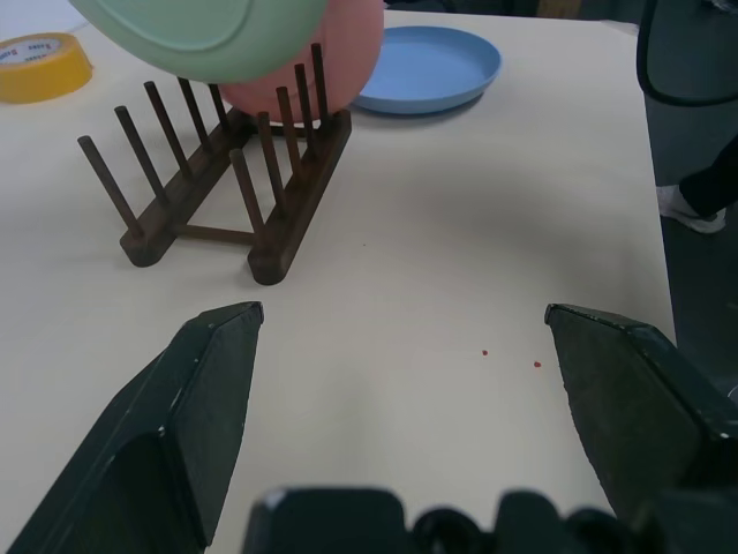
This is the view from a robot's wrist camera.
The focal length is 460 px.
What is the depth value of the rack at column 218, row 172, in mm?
It's about 384 mm away.
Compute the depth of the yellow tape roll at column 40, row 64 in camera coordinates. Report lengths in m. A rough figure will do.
Roughly 0.49 m from the viewpoint.
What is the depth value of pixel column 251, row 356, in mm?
Around 97 mm.
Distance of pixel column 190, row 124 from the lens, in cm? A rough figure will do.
45 cm from the camera.
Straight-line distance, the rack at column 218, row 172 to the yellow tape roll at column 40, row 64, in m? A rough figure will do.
About 0.29 m.
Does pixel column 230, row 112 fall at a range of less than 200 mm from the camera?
No.
